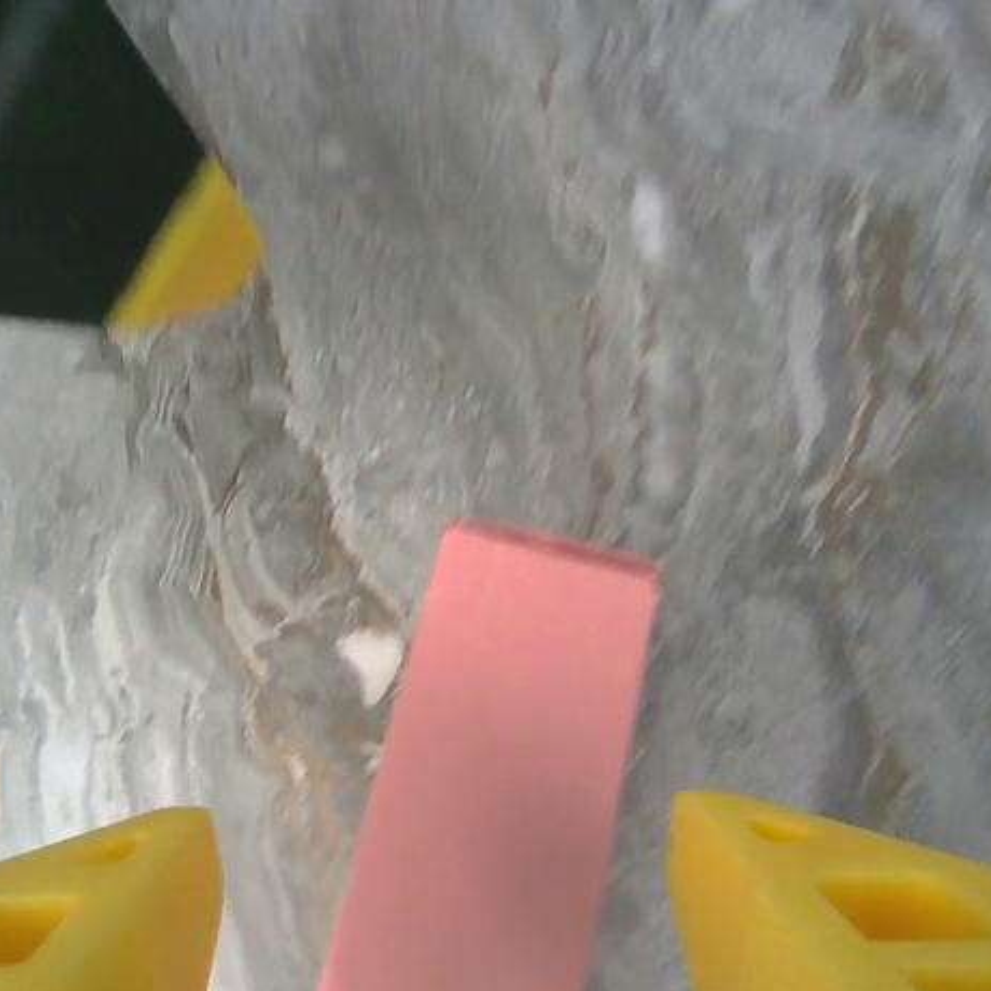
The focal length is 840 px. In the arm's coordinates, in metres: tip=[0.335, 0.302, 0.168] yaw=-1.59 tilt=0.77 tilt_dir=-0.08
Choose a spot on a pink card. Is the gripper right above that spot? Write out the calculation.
Pink card: at (464, 927)
Going straight down, the gripper lands at: (424, 827)
Offset right in the image ≈ 0.006 m
Offset up in the image ≈ -0.016 m
Image right, in the arm's axes = (cos(yaw), sin(yaw)) = (cos(-1.59), sin(-1.59)) = (-0.019, -1.000)
Image up, in the arm's axes = (-sin(yaw), cos(yaw)) = (1.000, -0.019)
Move = offset right * image right + offset up * image up = 0.006 * (-0.019, -1.000) + (-0.016) * (1.000, -0.019) = (-0.016, -0.006) m
New position = tip + move = (0.335, 0.302) + (-0.016, -0.006) = (0.319, 0.296) m
Length of the move = sqrt((-0.016)^2 + (-0.006)^2) = 0.017 m
Lined up (within 0.02 m)? 0.017 < 0.02, so yes
